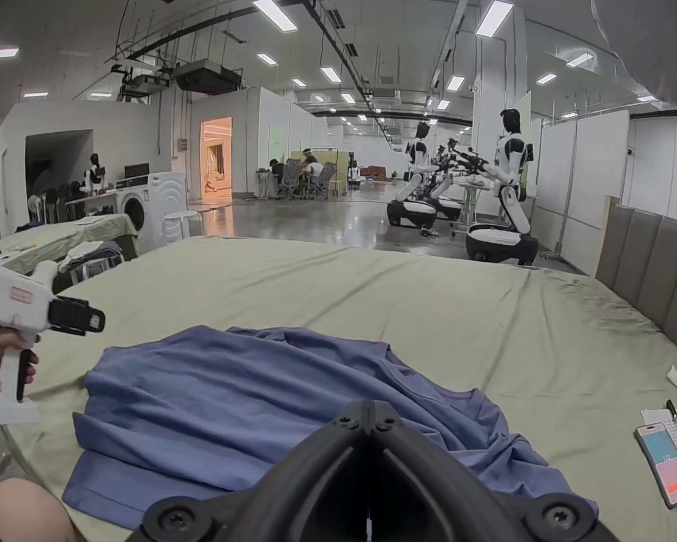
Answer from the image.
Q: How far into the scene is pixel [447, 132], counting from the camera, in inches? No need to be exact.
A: Close to 288 inches.
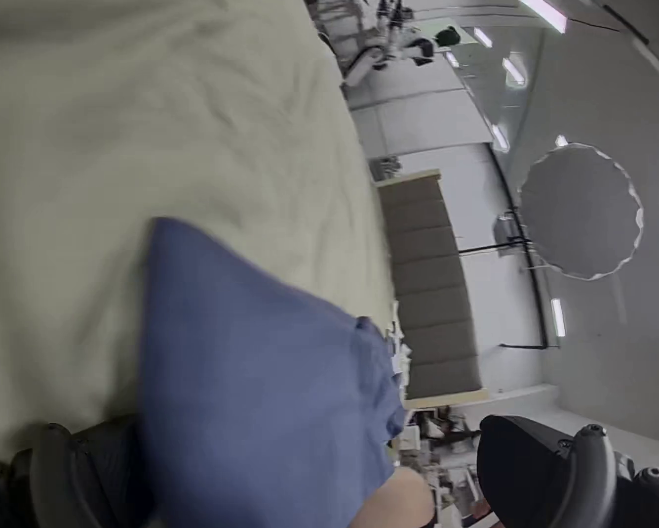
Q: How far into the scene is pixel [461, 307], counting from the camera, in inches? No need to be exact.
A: Close to 46 inches.
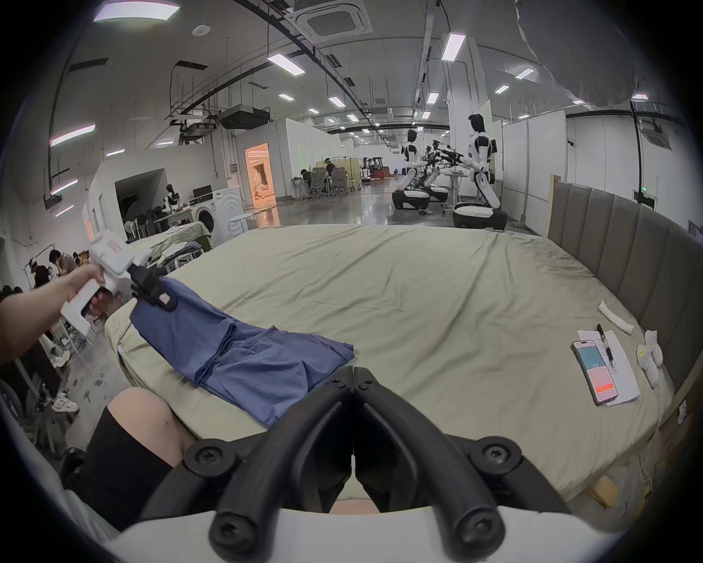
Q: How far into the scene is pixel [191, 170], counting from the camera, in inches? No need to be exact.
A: Close to 204 inches.
